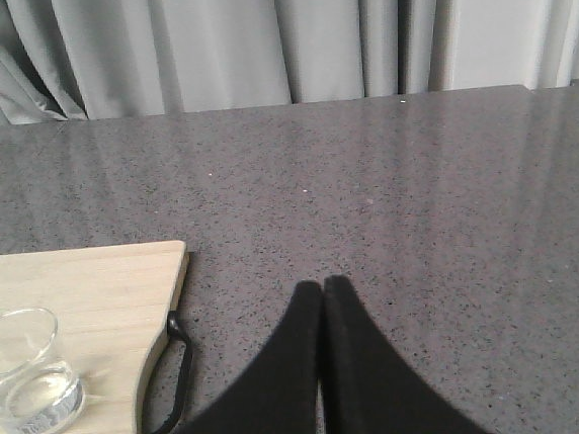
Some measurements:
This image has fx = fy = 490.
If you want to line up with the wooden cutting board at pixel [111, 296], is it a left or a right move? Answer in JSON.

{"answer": "left"}

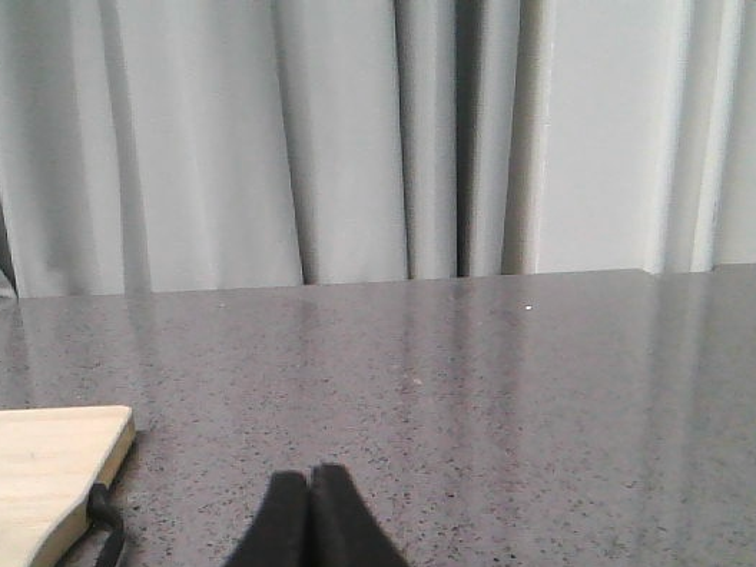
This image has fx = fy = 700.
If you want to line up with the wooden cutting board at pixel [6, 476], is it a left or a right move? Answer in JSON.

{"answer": "left"}

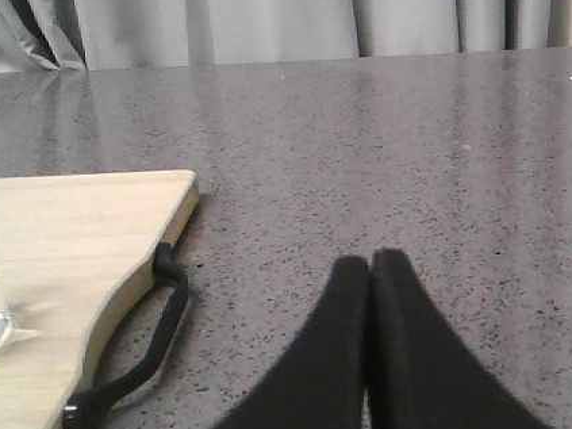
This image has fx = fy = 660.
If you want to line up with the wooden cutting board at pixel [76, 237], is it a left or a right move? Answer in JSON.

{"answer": "left"}

